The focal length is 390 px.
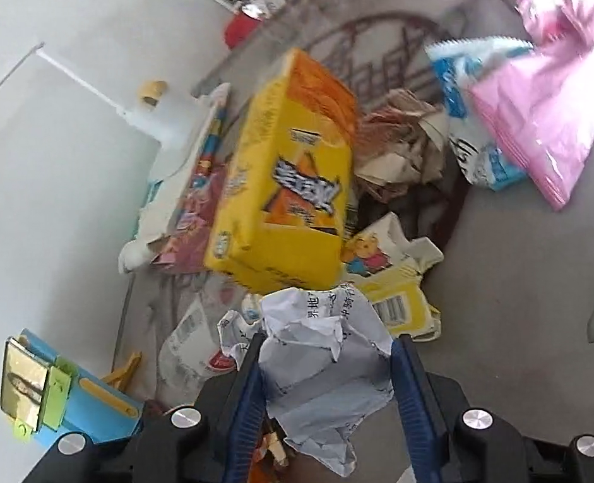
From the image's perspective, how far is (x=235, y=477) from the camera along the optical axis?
6.9cm

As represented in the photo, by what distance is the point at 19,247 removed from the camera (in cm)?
55.6

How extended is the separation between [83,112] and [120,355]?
0.482 m

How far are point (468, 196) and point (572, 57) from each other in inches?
4.00

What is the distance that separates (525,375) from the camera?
14.7cm

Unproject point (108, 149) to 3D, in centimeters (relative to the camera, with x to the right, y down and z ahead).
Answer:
(-38.6, -18.5, 70.9)

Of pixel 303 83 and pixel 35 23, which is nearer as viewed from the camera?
pixel 303 83

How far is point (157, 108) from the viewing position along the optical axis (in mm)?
568

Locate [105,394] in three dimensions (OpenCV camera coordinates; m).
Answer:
(-0.246, 0.189, 0.420)

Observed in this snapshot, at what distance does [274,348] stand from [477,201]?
152mm

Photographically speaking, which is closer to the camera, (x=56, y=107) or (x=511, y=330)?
(x=511, y=330)

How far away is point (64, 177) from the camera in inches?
25.07

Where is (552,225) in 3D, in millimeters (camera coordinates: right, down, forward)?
(125, -9, 162)

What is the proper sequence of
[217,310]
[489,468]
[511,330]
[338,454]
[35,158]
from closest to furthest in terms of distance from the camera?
[489,468] < [338,454] < [511,330] < [217,310] < [35,158]

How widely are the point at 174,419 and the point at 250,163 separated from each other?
0.126 metres

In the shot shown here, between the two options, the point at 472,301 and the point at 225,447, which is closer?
the point at 225,447

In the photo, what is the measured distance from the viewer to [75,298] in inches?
24.08

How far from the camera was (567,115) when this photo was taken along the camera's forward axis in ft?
0.471

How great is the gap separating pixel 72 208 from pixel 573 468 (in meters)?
0.764

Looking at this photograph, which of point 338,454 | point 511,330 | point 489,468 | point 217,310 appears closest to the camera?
point 489,468

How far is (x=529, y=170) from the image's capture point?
0.161m

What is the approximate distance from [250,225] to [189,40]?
99.2 cm

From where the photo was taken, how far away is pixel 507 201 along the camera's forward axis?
18.7 centimetres
